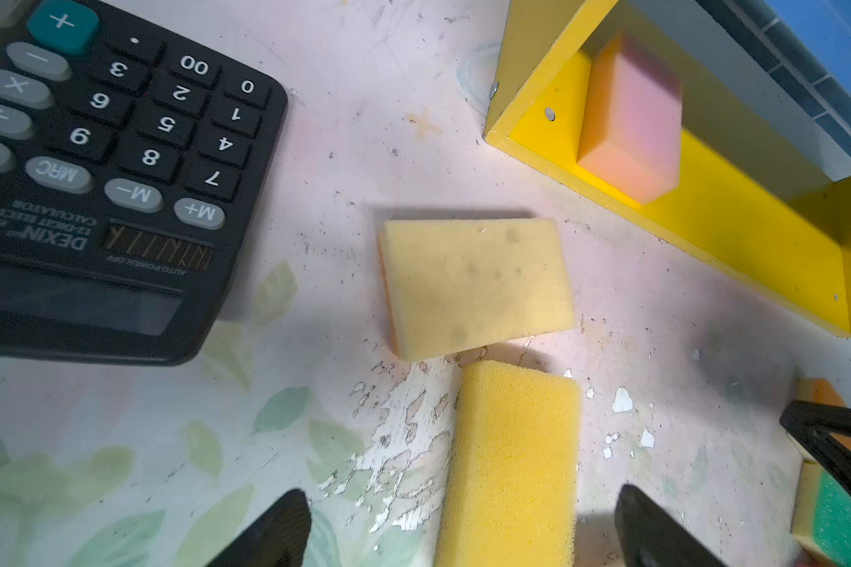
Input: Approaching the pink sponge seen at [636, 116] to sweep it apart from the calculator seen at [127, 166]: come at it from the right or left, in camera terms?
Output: left
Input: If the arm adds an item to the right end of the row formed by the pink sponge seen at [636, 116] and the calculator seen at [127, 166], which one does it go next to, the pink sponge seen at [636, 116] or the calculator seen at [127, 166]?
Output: the pink sponge
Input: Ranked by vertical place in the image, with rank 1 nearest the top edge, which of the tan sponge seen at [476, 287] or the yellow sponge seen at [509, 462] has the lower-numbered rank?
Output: the tan sponge
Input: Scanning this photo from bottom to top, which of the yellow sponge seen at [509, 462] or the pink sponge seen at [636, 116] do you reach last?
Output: the pink sponge
